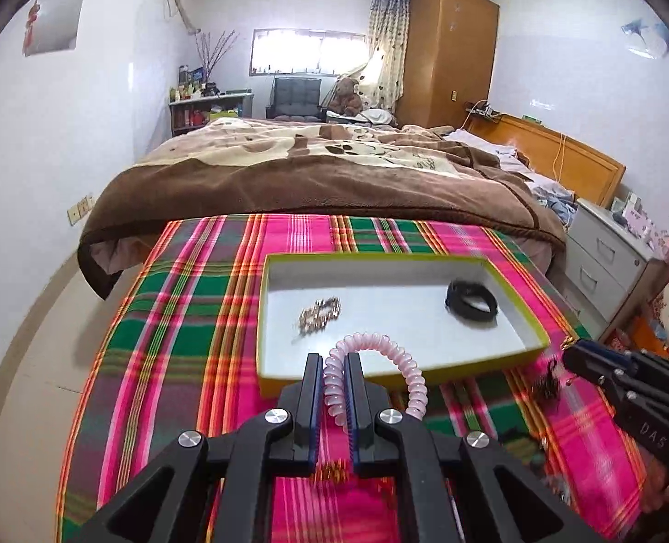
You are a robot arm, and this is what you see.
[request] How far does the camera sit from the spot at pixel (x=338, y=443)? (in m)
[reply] Along the camera's viewing axis, the spot at pixel (x=338, y=443) is 0.170m out.
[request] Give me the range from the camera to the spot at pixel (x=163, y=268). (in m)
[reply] From the lens, the spot at pixel (x=163, y=268) is about 0.295m away.
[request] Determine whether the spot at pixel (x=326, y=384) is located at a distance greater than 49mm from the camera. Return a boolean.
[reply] True
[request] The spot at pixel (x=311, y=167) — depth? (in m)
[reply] In this image, the depth of the spot at pixel (x=311, y=167) is roughly 0.816m.
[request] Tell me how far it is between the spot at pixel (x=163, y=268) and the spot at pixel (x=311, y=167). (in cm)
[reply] Measured point to point, the spot at pixel (x=163, y=268) and the spot at pixel (x=311, y=167) are 62.1cm apart.
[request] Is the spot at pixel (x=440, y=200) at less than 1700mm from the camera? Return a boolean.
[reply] True
